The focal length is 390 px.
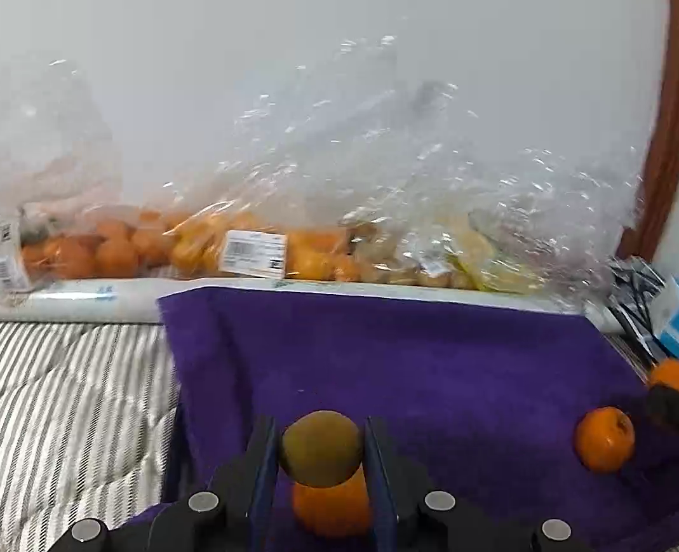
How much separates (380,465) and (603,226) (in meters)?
0.65

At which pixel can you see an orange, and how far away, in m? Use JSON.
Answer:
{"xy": [333, 513], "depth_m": 0.136}

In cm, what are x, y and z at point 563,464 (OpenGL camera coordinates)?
(14.7, -11.5, -19.9)

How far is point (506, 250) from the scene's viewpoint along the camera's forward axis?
0.35 m

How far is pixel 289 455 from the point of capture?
4.08 inches

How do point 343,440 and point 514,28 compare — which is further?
point 514,28

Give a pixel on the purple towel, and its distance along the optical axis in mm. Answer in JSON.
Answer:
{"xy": [422, 370], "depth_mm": 259}

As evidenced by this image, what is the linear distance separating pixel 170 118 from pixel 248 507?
1.170 ft

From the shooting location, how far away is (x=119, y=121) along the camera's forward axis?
12.45 inches

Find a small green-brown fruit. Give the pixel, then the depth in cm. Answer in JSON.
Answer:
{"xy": [321, 448], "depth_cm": 10.2}

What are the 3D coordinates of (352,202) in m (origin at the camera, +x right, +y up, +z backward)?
(0.013, 0.069, -0.362)

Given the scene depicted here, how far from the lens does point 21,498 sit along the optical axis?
0.405 feet

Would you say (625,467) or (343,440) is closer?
(343,440)

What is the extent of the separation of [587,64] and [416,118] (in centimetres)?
30.0

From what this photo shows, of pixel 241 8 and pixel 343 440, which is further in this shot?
pixel 241 8

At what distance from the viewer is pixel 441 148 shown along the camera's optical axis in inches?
14.52

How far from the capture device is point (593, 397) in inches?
10.04

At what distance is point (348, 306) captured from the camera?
0.26m

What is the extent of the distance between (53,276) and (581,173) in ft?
1.66

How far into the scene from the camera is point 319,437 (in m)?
0.10
